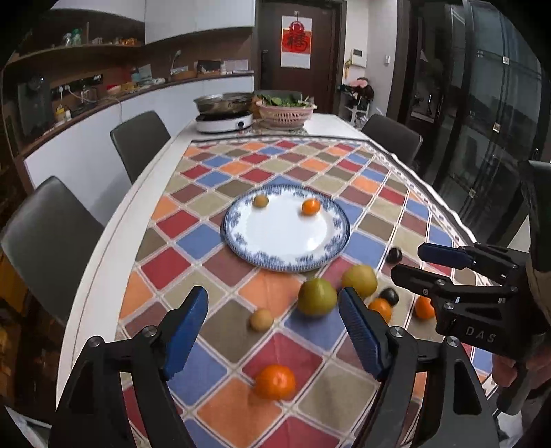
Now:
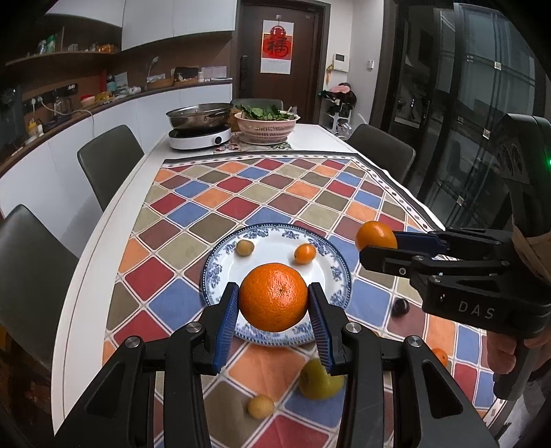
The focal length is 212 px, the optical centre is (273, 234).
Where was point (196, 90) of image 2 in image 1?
[218, 82]
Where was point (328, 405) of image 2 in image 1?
[323, 326]
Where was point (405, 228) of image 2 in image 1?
[406, 200]
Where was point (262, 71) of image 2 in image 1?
[282, 64]
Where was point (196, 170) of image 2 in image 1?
[221, 148]
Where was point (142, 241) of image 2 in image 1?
[172, 198]
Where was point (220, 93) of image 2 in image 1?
[242, 85]
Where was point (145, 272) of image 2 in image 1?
[174, 219]
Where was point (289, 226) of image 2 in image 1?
[299, 188]
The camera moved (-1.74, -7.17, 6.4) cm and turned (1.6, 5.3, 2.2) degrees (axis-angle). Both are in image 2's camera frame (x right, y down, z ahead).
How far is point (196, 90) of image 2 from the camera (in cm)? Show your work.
Same point in image 1: (218, 82)
Lens distortion: too large to triangulate
Estimated depth ≈ 141.6 cm
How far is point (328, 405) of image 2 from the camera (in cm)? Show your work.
Same point in image 1: (323, 326)
Lens distortion: too large to triangulate
Estimated depth ≈ 17.4 cm
